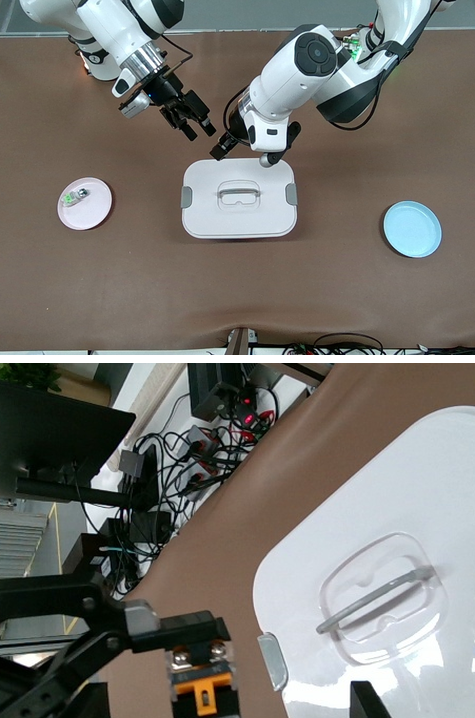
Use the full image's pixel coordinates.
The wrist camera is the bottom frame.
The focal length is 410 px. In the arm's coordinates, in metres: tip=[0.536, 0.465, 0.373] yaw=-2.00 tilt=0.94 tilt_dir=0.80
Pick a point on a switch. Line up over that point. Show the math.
Switch: at (203, 708)
Spot straight below the gripper: (474, 647)
Offset right in the image ≈ -0.033 m
Offset up in the image ≈ -0.015 m
Image right, in the arm's axes = (cos(yaw), sin(yaw)) = (cos(-2.00), sin(-2.00)) = (-0.416, -0.909)
Image up, in the arm's axes = (-sin(yaw), cos(yaw)) = (0.909, -0.416)
Move = offset right × image right + offset up × image up = -0.033 × (-0.416, -0.909) + (-0.015) × (0.909, -0.416) = (0.000, 0.036) m
Goal = tip + move = (0.536, 0.465) + (0.000, 0.036) = (0.536, 0.501) m
Length of the move = √(0.000² + 0.036²) = 0.036 m
Lined up already (within 0.02 m)? 0.036 ≥ 0.02, so no
